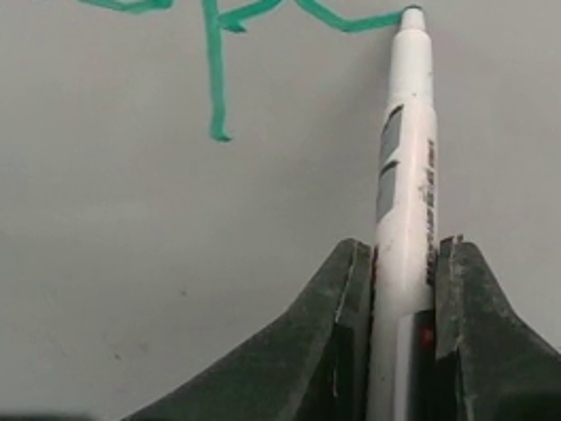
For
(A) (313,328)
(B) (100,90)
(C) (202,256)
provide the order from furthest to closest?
1. (C) (202,256)
2. (B) (100,90)
3. (A) (313,328)

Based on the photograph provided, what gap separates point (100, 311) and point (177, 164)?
0.187 feet

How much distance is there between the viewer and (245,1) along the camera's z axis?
0.628 feet

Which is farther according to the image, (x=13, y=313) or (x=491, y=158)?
(x=13, y=313)

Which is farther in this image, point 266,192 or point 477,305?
point 266,192

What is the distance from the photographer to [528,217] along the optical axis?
0.231 m

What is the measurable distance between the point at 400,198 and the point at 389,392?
3.9 centimetres

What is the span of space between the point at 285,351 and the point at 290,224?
0.137 m

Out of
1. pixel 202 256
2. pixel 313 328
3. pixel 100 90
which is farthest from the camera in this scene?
pixel 202 256

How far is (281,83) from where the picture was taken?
0.677 feet

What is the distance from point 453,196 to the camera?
227mm

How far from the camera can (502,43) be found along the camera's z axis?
19.5 cm

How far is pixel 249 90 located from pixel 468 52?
0.049 m

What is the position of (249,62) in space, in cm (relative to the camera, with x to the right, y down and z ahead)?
(-0.6, -3.2, 20.3)

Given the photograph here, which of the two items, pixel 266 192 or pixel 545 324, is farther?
pixel 545 324

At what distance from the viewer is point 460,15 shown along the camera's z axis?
0.625ft

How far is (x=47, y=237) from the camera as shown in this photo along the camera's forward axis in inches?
9.57

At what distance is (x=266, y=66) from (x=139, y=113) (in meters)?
0.032

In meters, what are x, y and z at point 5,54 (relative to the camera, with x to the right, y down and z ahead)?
(-0.056, -0.033, 0.205)

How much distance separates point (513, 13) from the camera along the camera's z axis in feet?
0.620

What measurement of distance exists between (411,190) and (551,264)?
0.361ft

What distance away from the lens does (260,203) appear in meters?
0.232

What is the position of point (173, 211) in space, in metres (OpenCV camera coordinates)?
(-0.025, 0.000, 0.235)
